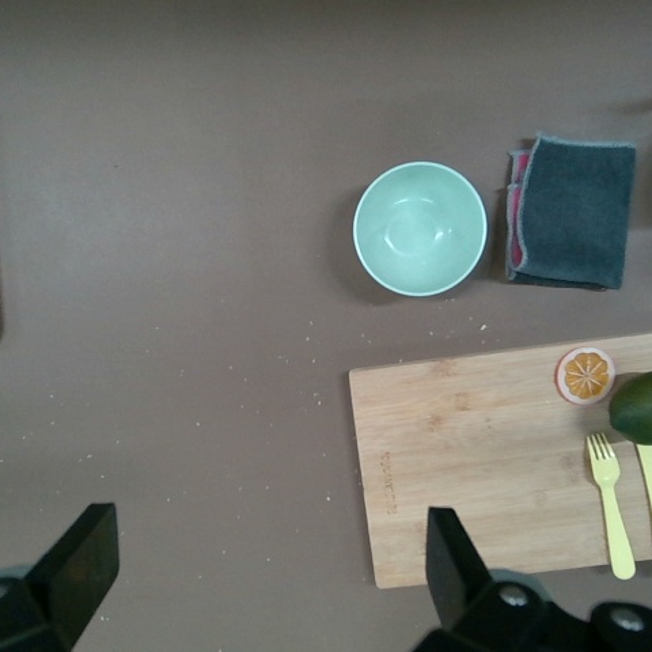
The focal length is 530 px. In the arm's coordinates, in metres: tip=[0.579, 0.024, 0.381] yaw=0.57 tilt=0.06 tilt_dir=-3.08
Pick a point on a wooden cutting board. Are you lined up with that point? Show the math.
Wooden cutting board: pixel (476, 435)
Going straight down, the gripper lands at: (317, 353)
Error right in the picture ≈ 0.161 m
Error up in the picture ≈ -0.083 m
Picture right, in the arm's axes = (cos(yaw), sin(yaw)) = (cos(0.57), sin(0.57)) = (0.842, 0.540)
Picture up, in the arm's axes = (-sin(yaw), cos(yaw)) = (-0.540, 0.842)
Move = error right × picture right + error up × picture up = 0.161 × (0.842, 0.540) + (-0.083) × (-0.540, 0.842) = (0.180, 0.017) m
New position = tip + move = (0.579, 0.024) + (0.180, 0.017) = (0.759, 0.041) m
Distance to move = √(0.180² + 0.017²) = 0.181 m
Lined up (within 0.02 m)? 0.181 ≥ 0.02, so no
